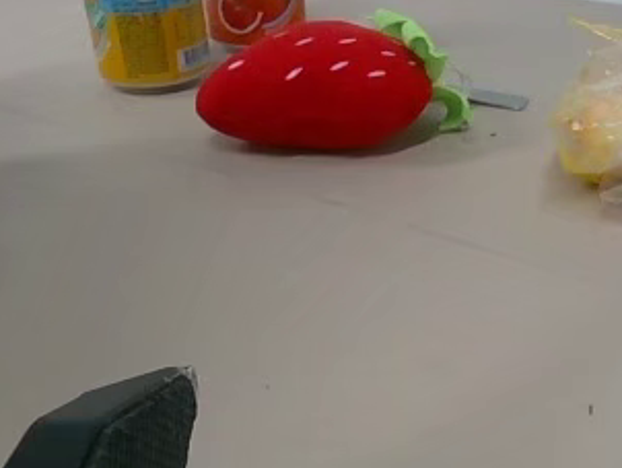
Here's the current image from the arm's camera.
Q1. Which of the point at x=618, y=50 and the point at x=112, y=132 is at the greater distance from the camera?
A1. The point at x=112, y=132.

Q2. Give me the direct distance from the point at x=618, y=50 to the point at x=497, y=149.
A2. 6.9 cm.

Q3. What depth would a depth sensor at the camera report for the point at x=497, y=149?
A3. 37.8 cm.

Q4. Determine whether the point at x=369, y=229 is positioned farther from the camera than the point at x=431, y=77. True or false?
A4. False.

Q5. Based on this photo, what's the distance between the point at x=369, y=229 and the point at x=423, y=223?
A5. 2.1 cm.

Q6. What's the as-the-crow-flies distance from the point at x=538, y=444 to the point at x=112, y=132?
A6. 29.5 cm.

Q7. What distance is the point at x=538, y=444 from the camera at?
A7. 20.5 cm.

